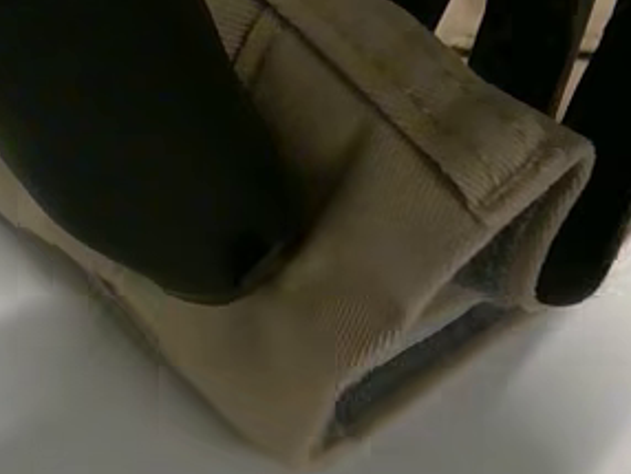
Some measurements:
range to pixel (499, 358)	19 cm
camera range to pixel (607, 334)	22 cm
pixel (67, 356) vs pixel (587, 406) nearer	pixel (67, 356)
more distant: pixel (9, 408) or pixel (552, 384)	pixel (552, 384)
pixel (241, 442) camera depth	14 cm
pixel (241, 442) ↔ pixel (9, 408) distance	4 cm
